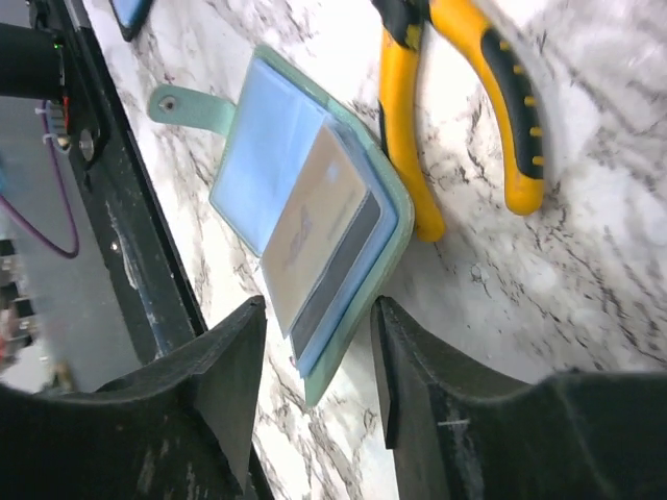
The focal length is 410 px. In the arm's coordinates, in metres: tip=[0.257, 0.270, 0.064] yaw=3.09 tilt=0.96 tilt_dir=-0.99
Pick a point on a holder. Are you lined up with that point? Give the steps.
Holder: at (235, 156)
Where the gripper would land if lowered straight down: (345, 298)
Offset right in the picture: about -0.102 m
Offset up in the picture: about 0.062 m
Picture right, in the arm's axes = (cos(yaw), sin(yaw)) = (cos(3.09), sin(3.09)) = (-0.999, 0.052)
Picture up, in the arm's axes = (-sin(yaw), cos(yaw)) = (-0.052, -0.999)
Move = offset right * picture right + offset up * picture up = -0.102 * (-0.999, 0.052) + 0.062 * (-0.052, -0.999) = (0.099, -0.067) m
Target = tip + move = (0.257, 0.270) + (0.099, -0.067) = (0.356, 0.203) m
Distance to move = sqrt(0.099^2 + (-0.067)^2) = 0.120 m
Lined up (within 0.02 m)? 0.120 >= 0.02, so no
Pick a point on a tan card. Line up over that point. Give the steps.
Tan card: at (314, 208)
Where the gripper would land if lowered straight down: (345, 298)
Offset right in the picture: about -0.030 m
Offset up in the picture: about 0.034 m
Picture right, in the arm's axes = (cos(yaw), sin(yaw)) = (cos(3.09), sin(3.09)) = (-0.999, 0.052)
Picture up, in the arm's axes = (-sin(yaw), cos(yaw)) = (-0.052, -0.999)
Move = offset right * picture right + offset up * picture up = -0.030 * (-0.999, 0.052) + 0.034 * (-0.052, -0.999) = (0.028, -0.036) m
Target = tip + move = (0.257, 0.270) + (0.028, -0.036) = (0.285, 0.234) m
Distance to move = sqrt(0.028^2 + (-0.036)^2) = 0.046 m
Lined up already (within 0.02 m)? 0.046 >= 0.02, so no
